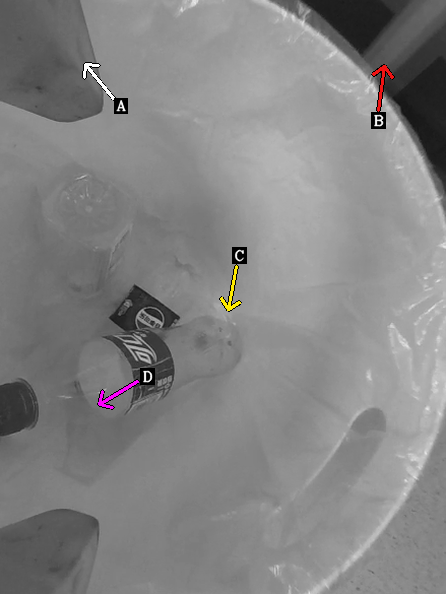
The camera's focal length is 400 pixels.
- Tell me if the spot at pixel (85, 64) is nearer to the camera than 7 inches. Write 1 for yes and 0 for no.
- 1
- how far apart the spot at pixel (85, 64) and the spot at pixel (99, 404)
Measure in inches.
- 9.9 inches
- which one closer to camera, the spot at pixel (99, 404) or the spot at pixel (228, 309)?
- the spot at pixel (99, 404)
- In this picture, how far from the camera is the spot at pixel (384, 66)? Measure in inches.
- 8.5 inches
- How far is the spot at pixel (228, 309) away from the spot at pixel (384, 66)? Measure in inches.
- 10.2 inches
